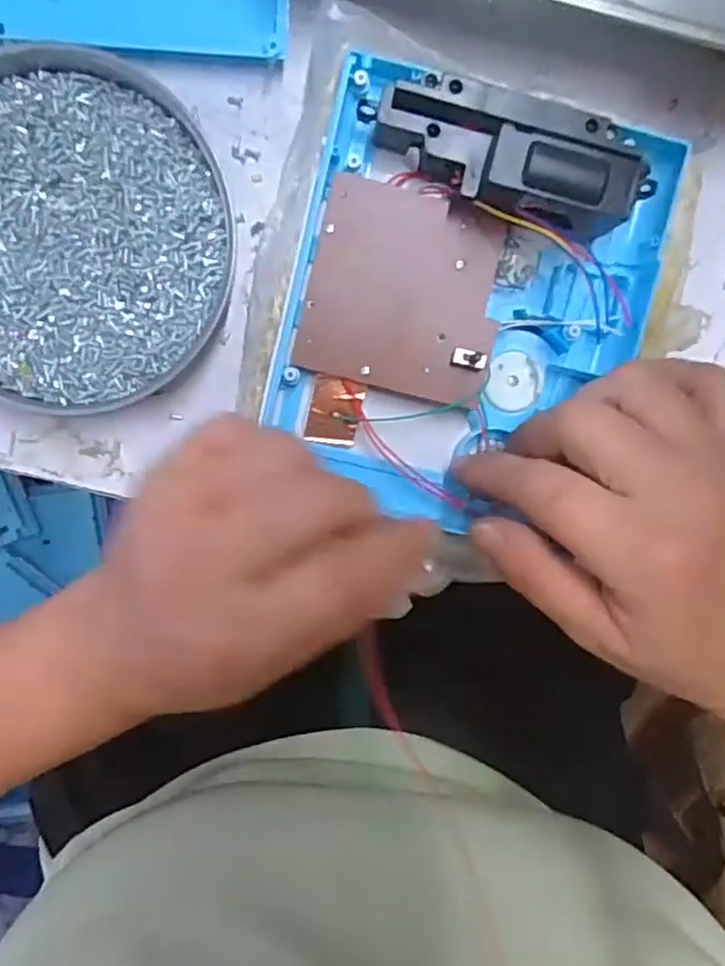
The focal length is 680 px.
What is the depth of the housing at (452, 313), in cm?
25.0
